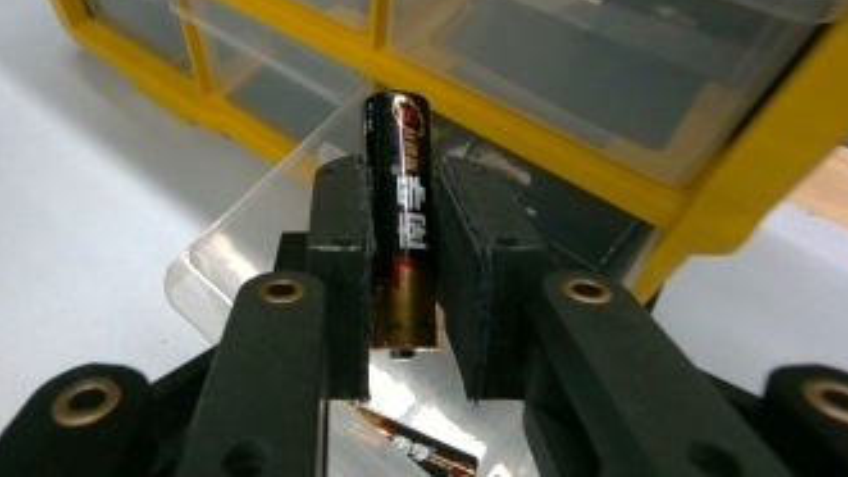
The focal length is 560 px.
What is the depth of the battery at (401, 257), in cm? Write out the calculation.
Actual size ≈ 4.3 cm
Edges: (395, 92), (406, 354)
Size in the image = √((406 - 395)² + (354 - 92)²) = 262 px
Depth = focal length · actual size / size in the image = 560 · 4.3 / 262 = 9.2 cm
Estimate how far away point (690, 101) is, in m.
0.150
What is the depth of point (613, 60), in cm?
15.7
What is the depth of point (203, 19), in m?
0.269
